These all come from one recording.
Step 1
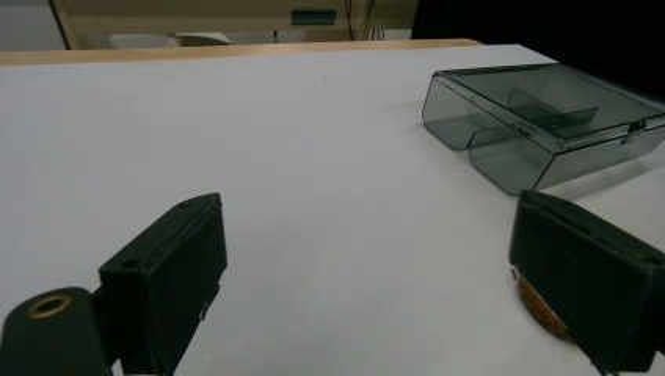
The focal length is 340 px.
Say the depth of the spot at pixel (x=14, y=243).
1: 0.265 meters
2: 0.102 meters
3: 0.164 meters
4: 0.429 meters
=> 3
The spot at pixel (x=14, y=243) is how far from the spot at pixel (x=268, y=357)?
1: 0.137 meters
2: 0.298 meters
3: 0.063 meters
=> 1
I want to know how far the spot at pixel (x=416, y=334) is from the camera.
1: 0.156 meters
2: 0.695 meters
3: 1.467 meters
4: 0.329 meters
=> 1
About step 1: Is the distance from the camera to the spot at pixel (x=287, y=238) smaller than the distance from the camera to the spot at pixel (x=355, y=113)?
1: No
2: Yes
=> 2
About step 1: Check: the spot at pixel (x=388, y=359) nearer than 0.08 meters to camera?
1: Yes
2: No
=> 2
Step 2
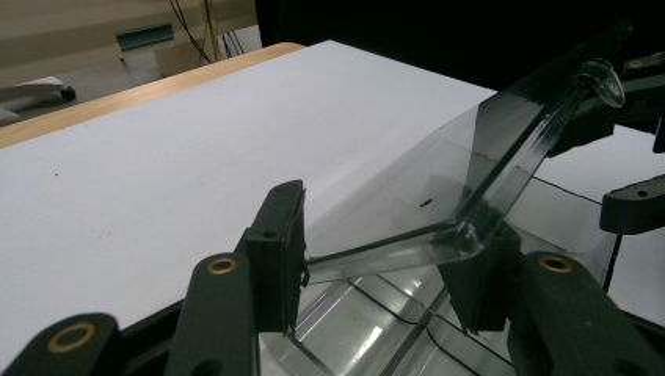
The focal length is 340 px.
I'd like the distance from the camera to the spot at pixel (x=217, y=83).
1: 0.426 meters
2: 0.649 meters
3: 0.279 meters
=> 1
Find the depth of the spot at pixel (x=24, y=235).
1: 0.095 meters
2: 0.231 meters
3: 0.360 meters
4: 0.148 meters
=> 2
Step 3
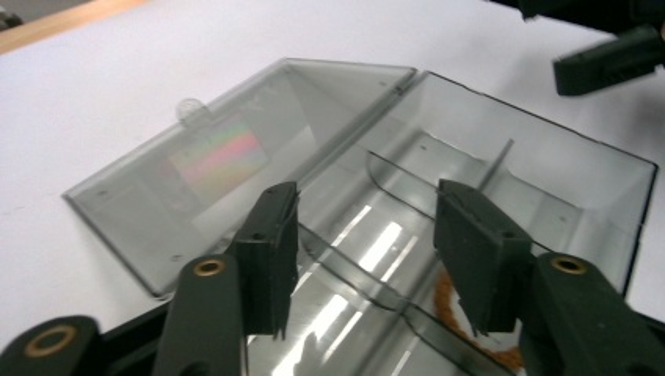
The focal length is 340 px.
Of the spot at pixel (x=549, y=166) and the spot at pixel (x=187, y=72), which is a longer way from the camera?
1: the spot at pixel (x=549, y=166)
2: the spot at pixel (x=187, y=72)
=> 2
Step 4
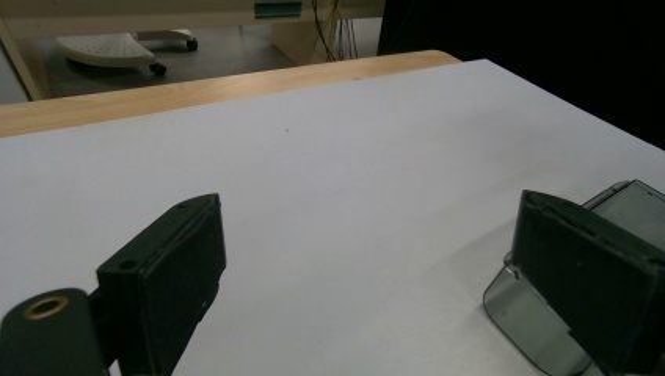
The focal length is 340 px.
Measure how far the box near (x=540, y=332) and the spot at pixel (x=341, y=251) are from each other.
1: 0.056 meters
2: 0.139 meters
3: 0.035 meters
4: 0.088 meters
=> 2
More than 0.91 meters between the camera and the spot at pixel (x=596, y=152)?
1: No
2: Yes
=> 1
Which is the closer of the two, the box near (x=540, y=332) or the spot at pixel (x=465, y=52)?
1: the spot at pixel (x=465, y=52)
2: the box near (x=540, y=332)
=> 2
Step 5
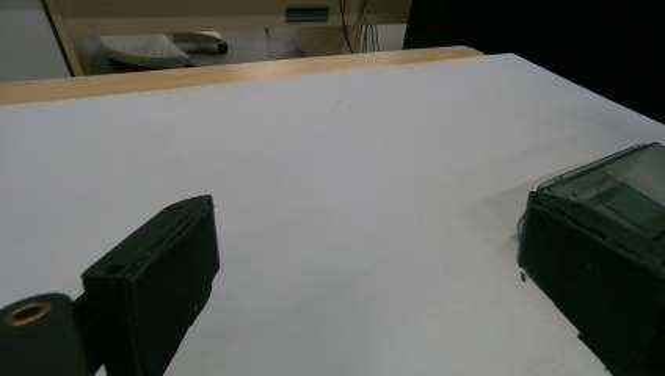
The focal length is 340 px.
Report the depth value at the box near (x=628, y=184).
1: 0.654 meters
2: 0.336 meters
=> 2
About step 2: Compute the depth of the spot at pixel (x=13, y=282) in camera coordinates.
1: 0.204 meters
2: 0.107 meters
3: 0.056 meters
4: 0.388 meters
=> 1
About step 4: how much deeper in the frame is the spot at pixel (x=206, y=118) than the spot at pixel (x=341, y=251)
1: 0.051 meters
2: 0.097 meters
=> 2
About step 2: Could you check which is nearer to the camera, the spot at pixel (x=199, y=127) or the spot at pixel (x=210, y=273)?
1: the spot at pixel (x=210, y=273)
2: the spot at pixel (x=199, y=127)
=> 1
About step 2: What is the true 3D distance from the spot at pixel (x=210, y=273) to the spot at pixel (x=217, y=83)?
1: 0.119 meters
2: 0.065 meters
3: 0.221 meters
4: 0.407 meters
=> 4
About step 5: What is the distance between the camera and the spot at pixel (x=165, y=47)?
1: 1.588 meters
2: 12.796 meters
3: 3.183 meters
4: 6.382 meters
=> 1
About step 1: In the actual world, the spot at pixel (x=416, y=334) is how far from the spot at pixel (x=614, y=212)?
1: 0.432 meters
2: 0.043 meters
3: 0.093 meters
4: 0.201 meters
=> 4
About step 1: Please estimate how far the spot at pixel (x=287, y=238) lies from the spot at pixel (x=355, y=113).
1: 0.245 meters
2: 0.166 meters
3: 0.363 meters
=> 2
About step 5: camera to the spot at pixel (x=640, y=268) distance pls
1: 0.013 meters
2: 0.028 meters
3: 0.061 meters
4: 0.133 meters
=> 3
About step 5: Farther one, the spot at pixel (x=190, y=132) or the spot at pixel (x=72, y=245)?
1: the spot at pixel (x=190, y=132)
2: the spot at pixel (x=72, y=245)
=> 1
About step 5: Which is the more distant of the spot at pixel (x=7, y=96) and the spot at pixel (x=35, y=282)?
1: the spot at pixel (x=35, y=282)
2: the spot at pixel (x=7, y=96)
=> 2
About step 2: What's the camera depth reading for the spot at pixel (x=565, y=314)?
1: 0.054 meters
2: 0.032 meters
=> 1
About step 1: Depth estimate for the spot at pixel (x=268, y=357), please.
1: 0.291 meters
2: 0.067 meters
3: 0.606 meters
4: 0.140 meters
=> 4
